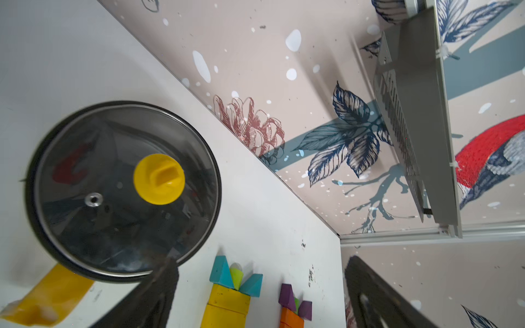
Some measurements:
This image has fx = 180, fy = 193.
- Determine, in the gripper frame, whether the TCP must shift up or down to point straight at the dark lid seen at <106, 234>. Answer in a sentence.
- Go down.
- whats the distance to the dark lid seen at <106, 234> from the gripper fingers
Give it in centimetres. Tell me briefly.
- About 13.9 centimeters straight-line.
